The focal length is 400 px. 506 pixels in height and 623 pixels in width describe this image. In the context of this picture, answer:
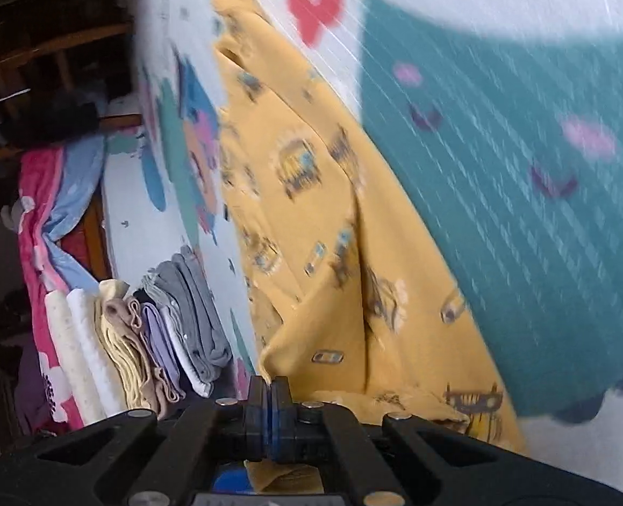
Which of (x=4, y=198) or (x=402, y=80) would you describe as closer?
(x=402, y=80)

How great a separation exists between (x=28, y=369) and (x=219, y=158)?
1.568 m

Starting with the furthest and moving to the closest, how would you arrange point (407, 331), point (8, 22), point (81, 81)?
point (81, 81), point (8, 22), point (407, 331)

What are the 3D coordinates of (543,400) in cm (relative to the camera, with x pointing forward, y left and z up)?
(11.3, -8.1, -4.8)

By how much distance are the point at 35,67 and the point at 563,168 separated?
1241 mm

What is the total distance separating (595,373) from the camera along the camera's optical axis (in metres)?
0.094

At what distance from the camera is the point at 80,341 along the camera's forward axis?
63.0cm

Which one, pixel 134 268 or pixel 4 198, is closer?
pixel 134 268

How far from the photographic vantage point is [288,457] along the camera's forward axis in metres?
0.088

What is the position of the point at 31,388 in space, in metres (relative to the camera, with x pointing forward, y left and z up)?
(1.252, 1.124, -0.533)

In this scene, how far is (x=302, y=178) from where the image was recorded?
0.624 ft

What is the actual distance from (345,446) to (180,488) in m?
0.035

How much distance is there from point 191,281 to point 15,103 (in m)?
0.809

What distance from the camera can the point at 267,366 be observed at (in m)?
0.152

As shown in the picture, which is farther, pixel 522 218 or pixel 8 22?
pixel 8 22

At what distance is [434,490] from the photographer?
6.1 cm

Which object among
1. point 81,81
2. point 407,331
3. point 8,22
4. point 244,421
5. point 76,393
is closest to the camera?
point 244,421

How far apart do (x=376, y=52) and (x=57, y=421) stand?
3.122ft

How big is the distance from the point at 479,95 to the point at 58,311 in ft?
2.470

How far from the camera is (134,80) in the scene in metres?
1.191

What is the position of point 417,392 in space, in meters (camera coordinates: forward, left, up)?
(0.158, -0.046, -0.058)

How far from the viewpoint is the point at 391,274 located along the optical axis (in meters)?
0.169

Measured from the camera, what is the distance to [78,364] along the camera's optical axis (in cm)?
62.1
